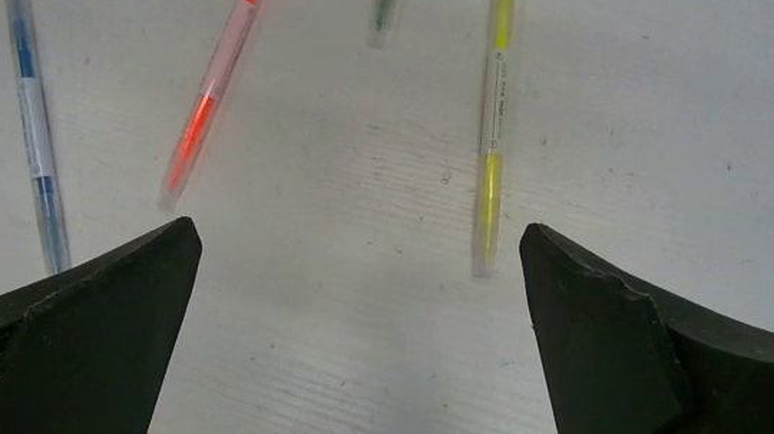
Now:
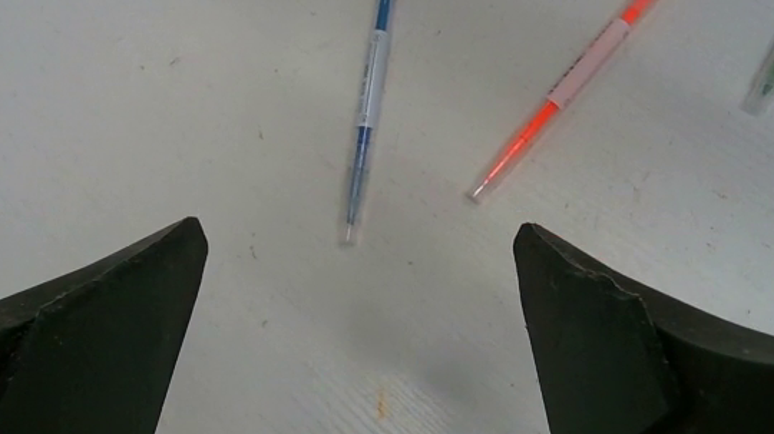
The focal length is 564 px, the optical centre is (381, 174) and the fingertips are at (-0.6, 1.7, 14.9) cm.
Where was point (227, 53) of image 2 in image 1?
out of view
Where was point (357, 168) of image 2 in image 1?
[47, 218]
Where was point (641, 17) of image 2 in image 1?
out of view
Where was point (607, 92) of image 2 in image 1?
[254, 69]
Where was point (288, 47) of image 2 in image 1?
out of view
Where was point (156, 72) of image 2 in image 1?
out of view
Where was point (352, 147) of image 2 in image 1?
[36, 199]
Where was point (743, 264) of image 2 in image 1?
[406, 179]
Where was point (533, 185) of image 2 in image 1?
[216, 175]
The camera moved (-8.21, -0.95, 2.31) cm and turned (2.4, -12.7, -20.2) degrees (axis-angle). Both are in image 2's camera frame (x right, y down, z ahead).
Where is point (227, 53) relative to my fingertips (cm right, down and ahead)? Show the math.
Same point in image 1: out of view, so can't triangulate
Depth ≈ 29.1 cm
Right of the camera = (x - centre x) × depth / focal length = (227 - 381) × 29.1 / 564 = -7.9 cm
Down from the camera = (y - centre y) × depth / focal length = (53 - 174) × 29.1 / 564 = -6.2 cm
Offset = (right, down, depth) - fingertips = (-7.9, -6.2, 29.1) - (-0.6, 1.7, 14.9) = (-7.3, -7.9, 14.2) cm
Between the fingers? no
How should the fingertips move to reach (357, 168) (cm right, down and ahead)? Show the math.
Same point in image 1: (47, 218)
Lens distortion: small
Corrected for the turn = (47, 218) rotated by (-2.4, 12.7, 20.2) degrees = (197, 150)
Parallax in x = 197 - 357 = -160 px
Pixels from centre = 197 - 381 = -184 px
Depth = (focal length × move right - pixels from centre × move ahead) / parallax = (564 × (-8.21) - (-184) × 2.31) / (-160) = (-4630.44 - (-425.04)) / (-160) = -4205.4 / (-160) = 26.3 cm
Right of the camera = (x - centre x) × depth / focal length = (357 - 381) × 26.3 / 564 = -1.1 cm
Down from the camera = (y - centre y) × depth / focal length = (168 - 174) × 26.3 / 564 = -0.3 cm
Offset = (right, down, depth) - fingertips = (-1.1, -0.3, 26.3) - (-0.6, 1.7, 14.9) = (-0.5, -2.0, 11.4) cm
Between the fingers? no
